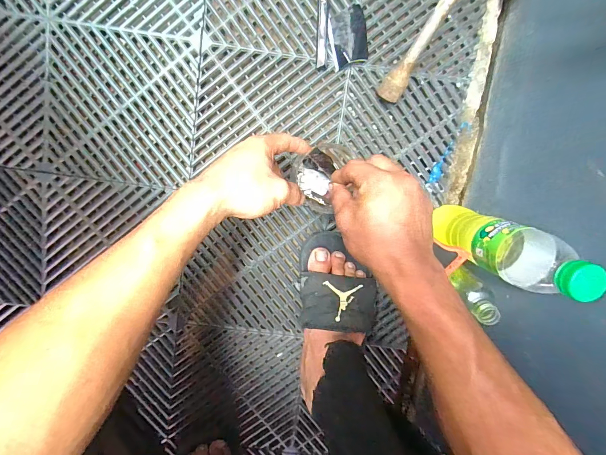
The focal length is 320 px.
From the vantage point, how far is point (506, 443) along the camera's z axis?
239 millimetres

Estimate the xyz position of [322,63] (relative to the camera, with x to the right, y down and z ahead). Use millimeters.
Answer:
(24, -220, 420)

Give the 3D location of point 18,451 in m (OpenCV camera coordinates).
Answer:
(-0.134, 0.105, 0.146)

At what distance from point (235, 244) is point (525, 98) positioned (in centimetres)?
41.3

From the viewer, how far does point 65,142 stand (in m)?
0.409

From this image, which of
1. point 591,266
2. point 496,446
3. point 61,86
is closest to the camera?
point 496,446

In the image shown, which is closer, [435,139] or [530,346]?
[530,346]

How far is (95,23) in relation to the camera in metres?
0.384

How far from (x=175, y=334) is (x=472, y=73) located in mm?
563

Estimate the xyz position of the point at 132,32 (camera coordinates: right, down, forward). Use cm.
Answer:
(-22.4, -25.5, 39.0)

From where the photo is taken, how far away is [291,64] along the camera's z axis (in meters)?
0.422

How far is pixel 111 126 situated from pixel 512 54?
0.545 m

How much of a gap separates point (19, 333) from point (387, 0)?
20.10 inches

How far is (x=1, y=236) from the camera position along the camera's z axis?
0.424 metres

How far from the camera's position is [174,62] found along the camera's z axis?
1.322 feet

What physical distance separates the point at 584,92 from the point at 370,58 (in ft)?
0.763

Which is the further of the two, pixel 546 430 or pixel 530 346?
pixel 530 346

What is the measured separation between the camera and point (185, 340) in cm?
48.1

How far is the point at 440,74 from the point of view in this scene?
0.444 meters

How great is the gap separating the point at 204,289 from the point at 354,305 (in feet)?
0.715

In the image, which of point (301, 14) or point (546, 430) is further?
point (301, 14)

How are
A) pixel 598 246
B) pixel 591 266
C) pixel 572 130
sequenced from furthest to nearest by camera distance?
pixel 572 130 > pixel 598 246 > pixel 591 266

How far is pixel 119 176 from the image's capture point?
0.426 metres
